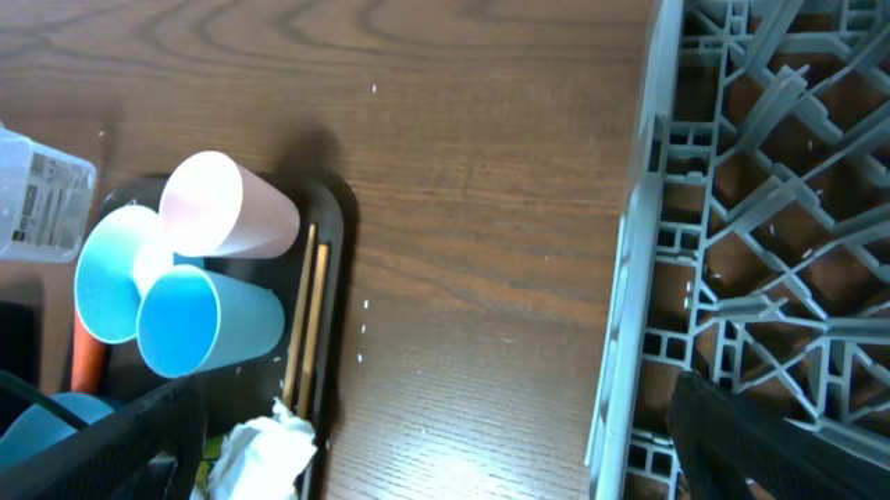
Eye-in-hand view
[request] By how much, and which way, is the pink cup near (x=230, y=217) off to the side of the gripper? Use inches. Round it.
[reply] left 6 in
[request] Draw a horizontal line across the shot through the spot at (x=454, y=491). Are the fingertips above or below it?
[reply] above
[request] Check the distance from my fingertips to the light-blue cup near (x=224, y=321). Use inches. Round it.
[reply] ~10 in
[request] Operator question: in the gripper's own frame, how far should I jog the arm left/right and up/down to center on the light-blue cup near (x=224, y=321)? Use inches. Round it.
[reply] left 6 in / down 4 in
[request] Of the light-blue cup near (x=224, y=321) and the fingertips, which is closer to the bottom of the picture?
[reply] the fingertips
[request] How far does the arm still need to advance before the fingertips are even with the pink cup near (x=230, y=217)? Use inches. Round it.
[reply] ~9 in
